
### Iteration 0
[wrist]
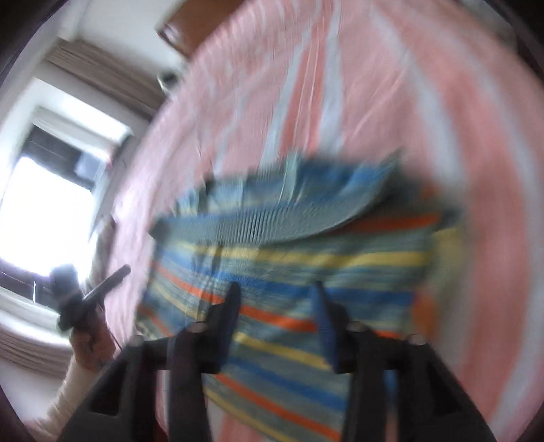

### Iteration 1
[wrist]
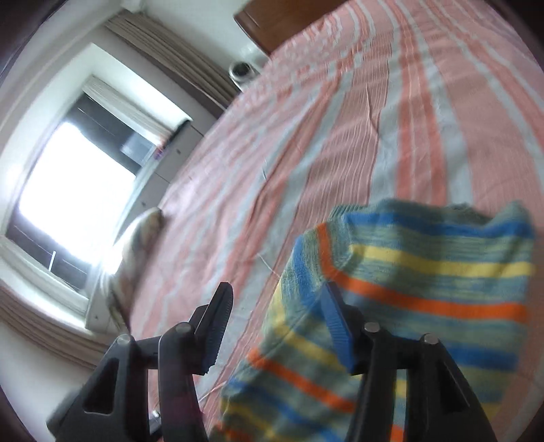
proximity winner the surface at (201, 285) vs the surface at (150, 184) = surface at (201, 285)
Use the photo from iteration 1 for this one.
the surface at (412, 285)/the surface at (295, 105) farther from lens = surface at (295, 105)
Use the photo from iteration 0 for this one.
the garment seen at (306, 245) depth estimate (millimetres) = 172
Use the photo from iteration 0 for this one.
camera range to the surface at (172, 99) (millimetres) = 938
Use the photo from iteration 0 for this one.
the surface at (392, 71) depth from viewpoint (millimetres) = 159
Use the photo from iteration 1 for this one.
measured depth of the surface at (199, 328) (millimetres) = 77
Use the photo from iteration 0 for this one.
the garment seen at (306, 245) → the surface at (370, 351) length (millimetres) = 115
